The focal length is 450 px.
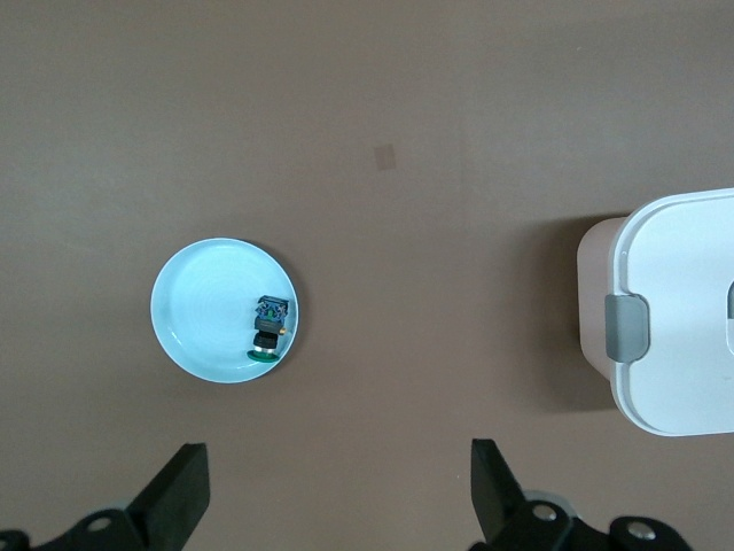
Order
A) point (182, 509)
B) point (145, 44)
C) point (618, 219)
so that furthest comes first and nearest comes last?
1. point (145, 44)
2. point (618, 219)
3. point (182, 509)

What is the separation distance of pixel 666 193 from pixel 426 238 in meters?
0.305

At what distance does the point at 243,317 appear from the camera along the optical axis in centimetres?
57.0

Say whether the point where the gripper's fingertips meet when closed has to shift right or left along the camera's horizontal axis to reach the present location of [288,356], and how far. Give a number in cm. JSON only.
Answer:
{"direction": "left", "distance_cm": 9.7}

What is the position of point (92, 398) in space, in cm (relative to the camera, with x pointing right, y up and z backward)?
(-37.1, -15.8, -58.8)

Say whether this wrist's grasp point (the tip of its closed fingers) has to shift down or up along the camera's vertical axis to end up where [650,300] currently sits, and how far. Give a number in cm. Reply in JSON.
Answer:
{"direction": "up", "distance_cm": 4.4}

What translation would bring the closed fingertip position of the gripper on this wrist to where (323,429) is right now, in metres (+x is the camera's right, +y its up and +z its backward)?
(-0.052, -0.138, -0.430)

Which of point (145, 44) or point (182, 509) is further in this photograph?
point (145, 44)

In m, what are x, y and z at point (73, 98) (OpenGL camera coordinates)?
(-0.360, 0.221, -0.535)

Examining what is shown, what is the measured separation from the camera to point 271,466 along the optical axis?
602mm

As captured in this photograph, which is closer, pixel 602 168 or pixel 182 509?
pixel 182 509

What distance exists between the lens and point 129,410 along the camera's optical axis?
0.590m

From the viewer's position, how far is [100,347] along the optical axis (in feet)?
1.896

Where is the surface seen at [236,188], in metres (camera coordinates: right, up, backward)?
(-0.166, 0.113, -0.549)

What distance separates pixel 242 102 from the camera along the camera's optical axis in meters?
0.535

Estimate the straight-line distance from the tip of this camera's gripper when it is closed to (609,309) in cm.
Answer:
35.8

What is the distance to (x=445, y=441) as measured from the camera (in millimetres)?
596

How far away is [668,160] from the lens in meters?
0.543

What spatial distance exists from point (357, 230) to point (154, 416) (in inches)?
14.49

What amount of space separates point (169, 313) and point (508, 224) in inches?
17.47

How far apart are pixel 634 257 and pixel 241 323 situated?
1.471 feet

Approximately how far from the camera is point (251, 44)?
1.724 ft

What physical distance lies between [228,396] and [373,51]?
472 millimetres

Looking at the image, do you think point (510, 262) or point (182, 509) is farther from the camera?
point (510, 262)

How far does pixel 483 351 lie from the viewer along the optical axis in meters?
0.578

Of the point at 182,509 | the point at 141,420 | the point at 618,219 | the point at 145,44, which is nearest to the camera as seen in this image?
the point at 182,509
